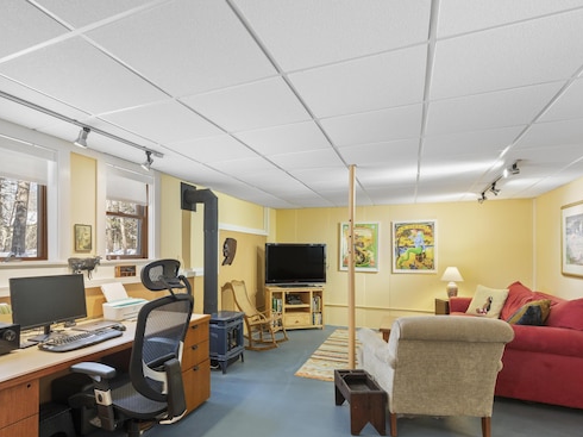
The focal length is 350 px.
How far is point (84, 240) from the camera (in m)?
3.109
